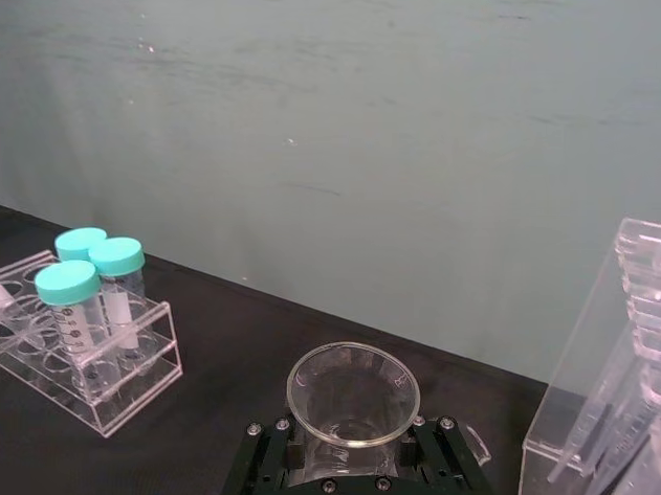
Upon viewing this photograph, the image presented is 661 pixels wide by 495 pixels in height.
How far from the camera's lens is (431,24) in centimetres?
59.2

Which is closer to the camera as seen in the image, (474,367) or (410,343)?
(474,367)

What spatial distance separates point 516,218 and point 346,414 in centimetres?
60.2

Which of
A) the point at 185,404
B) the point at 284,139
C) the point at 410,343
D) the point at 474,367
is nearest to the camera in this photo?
the point at 185,404

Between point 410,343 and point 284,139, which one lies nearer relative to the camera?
point 410,343

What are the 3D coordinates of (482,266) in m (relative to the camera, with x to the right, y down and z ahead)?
(0.273, 0.034, 0.739)

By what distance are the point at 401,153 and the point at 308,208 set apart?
22.8cm

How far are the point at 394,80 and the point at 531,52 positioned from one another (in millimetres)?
196

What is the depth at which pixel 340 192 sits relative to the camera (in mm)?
786

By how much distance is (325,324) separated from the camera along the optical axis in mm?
413

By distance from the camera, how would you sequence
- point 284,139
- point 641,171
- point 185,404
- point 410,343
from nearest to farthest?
1. point 185,404
2. point 410,343
3. point 641,171
4. point 284,139

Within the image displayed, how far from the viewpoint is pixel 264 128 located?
79.2 centimetres

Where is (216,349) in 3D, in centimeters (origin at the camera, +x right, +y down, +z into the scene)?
(-10.5, 9.4, 37.9)

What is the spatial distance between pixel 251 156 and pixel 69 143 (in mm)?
571

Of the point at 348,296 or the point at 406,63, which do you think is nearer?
the point at 406,63

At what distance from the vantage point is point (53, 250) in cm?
52.0

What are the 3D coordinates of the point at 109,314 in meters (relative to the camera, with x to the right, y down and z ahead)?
(-0.159, 0.048, 0.294)

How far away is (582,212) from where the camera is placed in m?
0.623

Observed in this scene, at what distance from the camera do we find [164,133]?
2.963 feet

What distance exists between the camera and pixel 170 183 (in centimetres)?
97.1

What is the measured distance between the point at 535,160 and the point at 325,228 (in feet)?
1.319

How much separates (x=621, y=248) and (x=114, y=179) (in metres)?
1.111

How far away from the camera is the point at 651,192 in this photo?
22.50 inches
